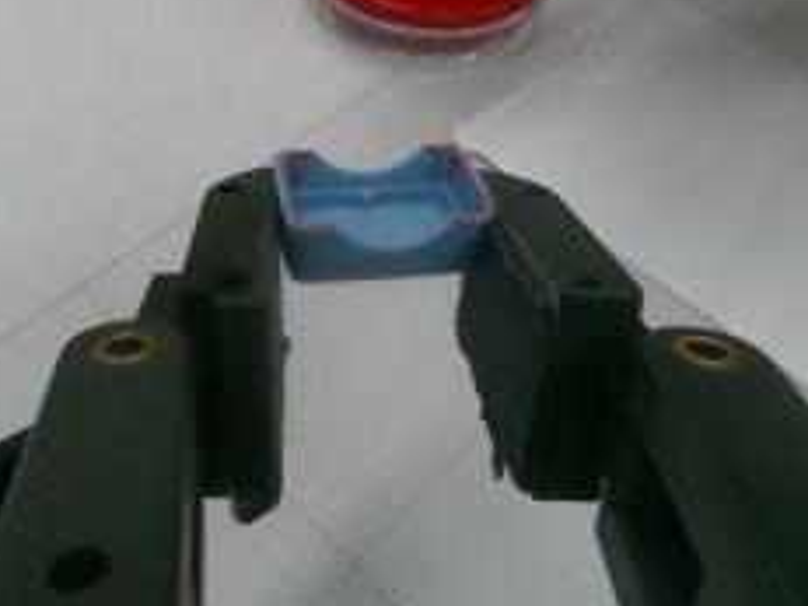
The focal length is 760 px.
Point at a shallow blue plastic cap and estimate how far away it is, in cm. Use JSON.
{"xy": [376, 225], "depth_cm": 8.4}
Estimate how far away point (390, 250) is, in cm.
8.2
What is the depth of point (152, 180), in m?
0.204
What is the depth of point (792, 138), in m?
0.221
